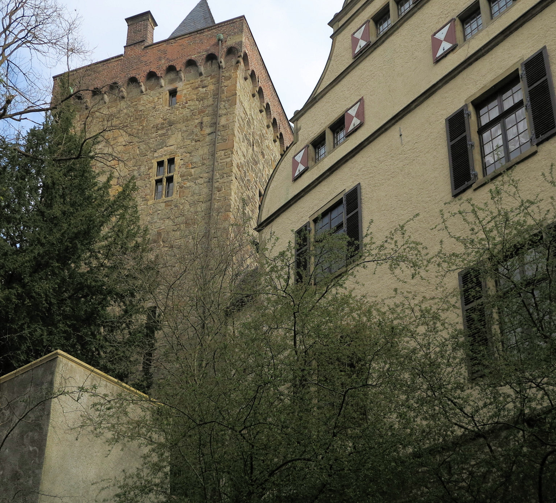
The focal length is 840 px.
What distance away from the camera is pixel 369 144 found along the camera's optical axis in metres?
11.6

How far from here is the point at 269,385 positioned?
7.40 metres

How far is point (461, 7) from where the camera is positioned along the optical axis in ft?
36.6

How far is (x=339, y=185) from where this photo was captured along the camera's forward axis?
39.0 ft

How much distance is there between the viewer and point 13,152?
43.2 feet

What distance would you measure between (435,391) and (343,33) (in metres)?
8.34

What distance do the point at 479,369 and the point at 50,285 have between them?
715 cm

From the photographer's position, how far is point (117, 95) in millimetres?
26923

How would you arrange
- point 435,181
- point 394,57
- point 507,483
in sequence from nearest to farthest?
point 507,483, point 435,181, point 394,57

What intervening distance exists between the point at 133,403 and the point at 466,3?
665 cm

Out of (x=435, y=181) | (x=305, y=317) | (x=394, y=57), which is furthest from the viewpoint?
(x=394, y=57)

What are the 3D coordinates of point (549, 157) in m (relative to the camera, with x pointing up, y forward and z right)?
(0.95, 8.57, 2.76)

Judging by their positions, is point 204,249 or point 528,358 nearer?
point 528,358

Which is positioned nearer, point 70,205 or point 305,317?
point 305,317

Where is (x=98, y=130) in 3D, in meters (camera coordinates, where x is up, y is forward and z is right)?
(3.72, 25.71, -5.51)

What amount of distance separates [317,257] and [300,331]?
1.57 meters

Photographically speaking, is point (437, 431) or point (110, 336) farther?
point (110, 336)

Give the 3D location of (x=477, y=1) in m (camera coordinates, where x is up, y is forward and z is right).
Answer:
(3.26, 10.89, 2.61)

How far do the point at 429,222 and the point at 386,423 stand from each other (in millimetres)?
3176

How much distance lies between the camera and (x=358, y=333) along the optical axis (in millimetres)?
8054

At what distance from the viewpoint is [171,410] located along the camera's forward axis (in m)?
7.94

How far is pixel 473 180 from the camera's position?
9.38 m

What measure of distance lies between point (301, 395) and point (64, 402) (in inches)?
114
